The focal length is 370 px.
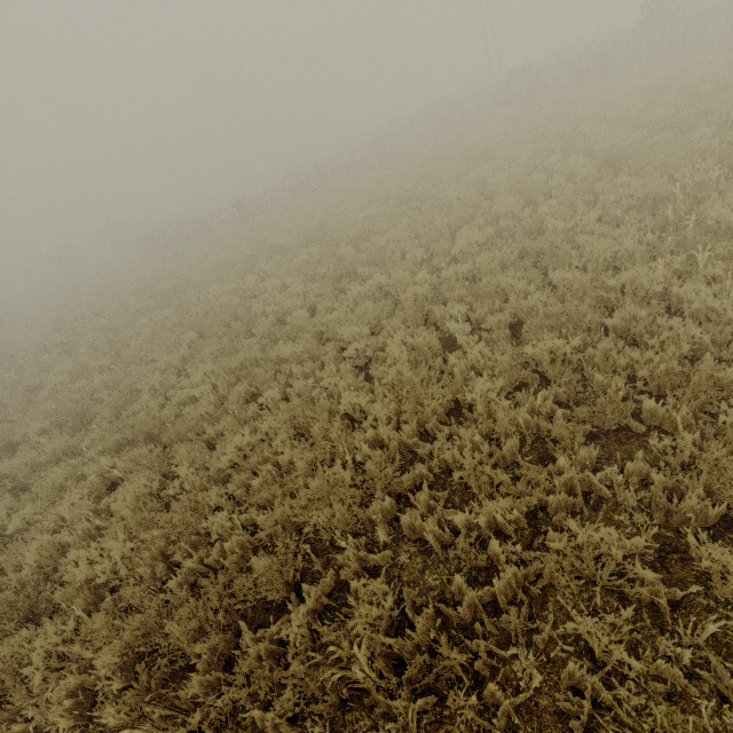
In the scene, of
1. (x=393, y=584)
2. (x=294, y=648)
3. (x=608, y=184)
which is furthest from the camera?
(x=608, y=184)

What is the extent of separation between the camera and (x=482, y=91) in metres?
26.6

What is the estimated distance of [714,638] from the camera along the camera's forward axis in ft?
8.40

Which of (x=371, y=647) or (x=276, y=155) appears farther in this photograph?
(x=276, y=155)

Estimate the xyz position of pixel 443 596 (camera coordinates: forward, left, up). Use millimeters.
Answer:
(3363, -709, -2107)

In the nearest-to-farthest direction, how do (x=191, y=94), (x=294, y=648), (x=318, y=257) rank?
(x=294, y=648) < (x=318, y=257) < (x=191, y=94)

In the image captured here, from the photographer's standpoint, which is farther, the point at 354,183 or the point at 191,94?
the point at 191,94

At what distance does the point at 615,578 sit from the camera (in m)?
3.02

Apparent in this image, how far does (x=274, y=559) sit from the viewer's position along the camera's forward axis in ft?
12.0

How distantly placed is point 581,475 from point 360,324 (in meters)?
4.21

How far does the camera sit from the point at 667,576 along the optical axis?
2.91 meters

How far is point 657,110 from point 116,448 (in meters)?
16.7

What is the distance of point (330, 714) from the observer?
2988mm

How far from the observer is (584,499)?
3582mm

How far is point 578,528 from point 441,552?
1.30 metres

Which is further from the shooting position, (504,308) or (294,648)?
(504,308)

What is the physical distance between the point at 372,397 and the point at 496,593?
300cm

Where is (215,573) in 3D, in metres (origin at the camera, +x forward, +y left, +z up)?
(4.42, 1.82, -2.49)

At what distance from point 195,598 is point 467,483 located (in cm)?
340

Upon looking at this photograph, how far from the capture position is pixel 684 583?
2842 mm

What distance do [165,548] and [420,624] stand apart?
352cm

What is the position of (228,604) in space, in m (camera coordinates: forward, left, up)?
(3.68, 1.38, -2.38)
